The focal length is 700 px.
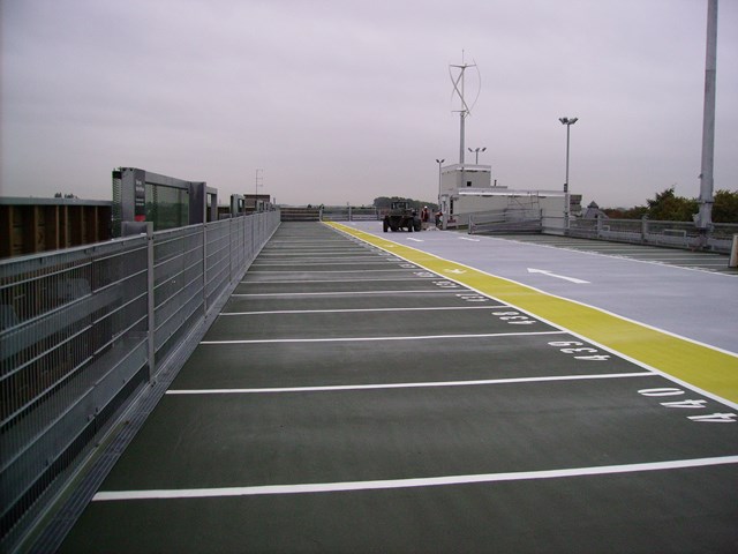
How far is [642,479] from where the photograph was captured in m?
4.89

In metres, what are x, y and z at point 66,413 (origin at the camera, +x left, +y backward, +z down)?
(2.00, -4.64, 0.90)

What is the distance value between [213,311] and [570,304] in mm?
6529

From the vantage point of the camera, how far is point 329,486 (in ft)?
15.6

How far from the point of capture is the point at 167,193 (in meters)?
13.3

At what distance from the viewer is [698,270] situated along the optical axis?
66.3ft

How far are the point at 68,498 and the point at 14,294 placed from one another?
4.86 ft

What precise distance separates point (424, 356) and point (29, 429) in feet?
17.8

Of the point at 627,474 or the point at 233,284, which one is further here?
the point at 233,284

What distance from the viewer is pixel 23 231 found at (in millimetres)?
8469

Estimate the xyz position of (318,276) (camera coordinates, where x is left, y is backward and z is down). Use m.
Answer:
(1.32, -18.53, -0.02)

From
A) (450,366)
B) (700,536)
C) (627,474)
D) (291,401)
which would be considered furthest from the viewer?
(450,366)

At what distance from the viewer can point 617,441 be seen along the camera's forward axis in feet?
18.5

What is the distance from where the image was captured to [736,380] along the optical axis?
7609mm

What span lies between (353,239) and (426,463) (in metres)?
32.7

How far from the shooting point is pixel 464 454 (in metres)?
5.36

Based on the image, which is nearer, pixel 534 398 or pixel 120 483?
pixel 120 483

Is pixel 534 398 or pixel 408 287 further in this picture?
pixel 408 287

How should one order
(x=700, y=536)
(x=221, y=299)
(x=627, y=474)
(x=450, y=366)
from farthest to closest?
(x=221, y=299) > (x=450, y=366) > (x=627, y=474) > (x=700, y=536)

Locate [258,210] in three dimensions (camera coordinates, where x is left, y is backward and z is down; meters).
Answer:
(6.13, -39.09, -3.69)

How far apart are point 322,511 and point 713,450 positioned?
10.4ft

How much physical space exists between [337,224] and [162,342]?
56041 mm

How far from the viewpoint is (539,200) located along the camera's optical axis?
216ft
